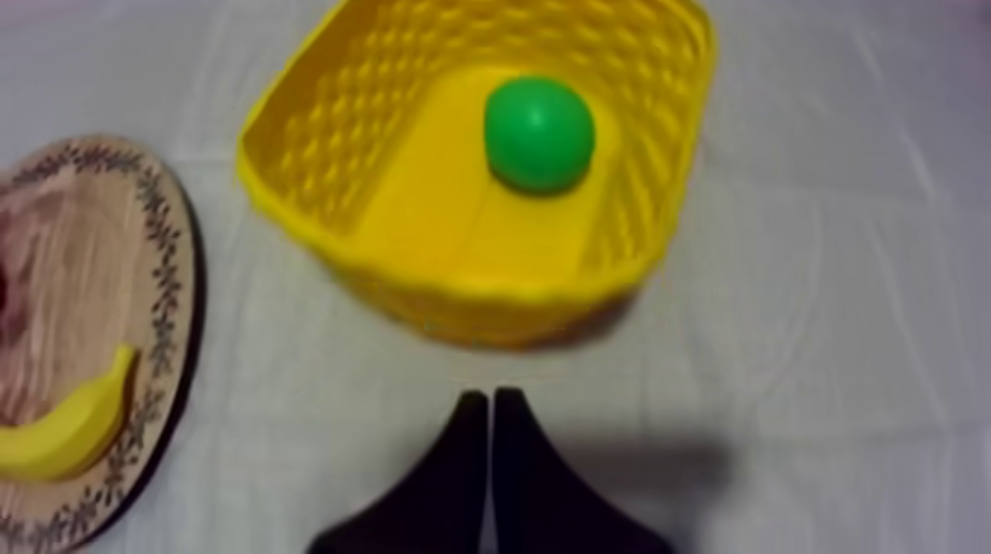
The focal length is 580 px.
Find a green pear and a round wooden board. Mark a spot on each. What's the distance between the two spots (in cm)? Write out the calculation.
Green pear: pixel (541, 131), depth ≈ 29.0 cm
Round wooden board: pixel (170, 265), depth ≈ 28.8 cm
Offset in the image plane ≈ 22.3 cm
Depth offset = 29.0 - 28.8 = 0.2 cm
Total distance = sqrt(offset in the image plane^2 + depth offset^2) = sqrt(22.3^2 + 0.2^2) = 22.3 cm
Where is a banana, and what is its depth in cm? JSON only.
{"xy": [68, 429], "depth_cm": 22.2}
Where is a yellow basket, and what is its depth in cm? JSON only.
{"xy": [441, 280], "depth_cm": 18.6}
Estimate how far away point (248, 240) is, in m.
0.310
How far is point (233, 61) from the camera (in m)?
0.368
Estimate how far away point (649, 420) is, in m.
0.275
